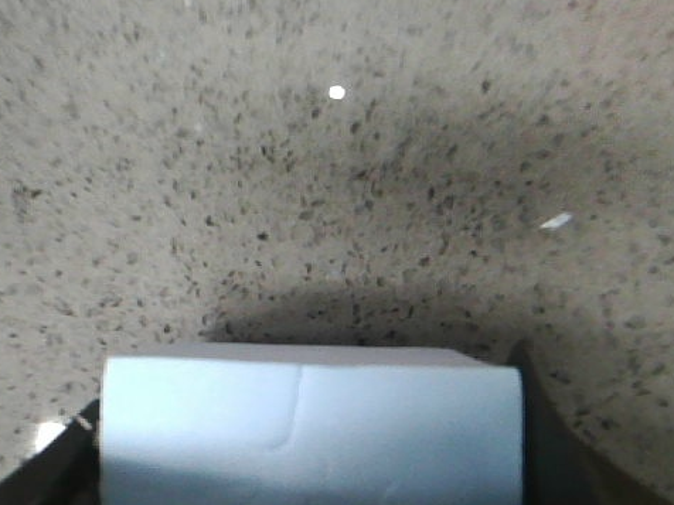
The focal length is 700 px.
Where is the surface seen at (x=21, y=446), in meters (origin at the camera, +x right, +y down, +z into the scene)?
(-0.075, 0.046, 0.164)

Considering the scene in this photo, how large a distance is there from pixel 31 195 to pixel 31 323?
3.2 cm

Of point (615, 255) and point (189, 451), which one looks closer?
point (189, 451)

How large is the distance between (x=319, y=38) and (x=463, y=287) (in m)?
0.072

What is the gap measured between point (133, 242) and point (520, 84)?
0.102 metres

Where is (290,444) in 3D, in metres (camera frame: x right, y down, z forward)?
(-0.006, 0.027, 0.098)

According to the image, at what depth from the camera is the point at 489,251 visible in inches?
6.62

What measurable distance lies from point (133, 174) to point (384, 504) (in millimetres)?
109

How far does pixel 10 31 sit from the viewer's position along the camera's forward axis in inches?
7.05

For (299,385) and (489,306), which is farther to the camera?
(489,306)

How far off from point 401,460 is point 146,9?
13.6 cm

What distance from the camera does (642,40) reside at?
17.5 centimetres

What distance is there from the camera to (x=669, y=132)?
0.172 meters

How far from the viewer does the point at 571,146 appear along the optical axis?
17.2 cm

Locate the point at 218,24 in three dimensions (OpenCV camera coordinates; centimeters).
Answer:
(-3.0, -5.8, 17.8)

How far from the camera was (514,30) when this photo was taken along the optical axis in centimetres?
17.6

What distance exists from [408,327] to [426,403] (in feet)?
0.216

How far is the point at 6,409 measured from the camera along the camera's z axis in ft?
0.541

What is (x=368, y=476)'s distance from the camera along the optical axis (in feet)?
0.321

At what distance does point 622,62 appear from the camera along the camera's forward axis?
6.87 inches

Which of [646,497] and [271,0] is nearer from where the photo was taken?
[646,497]
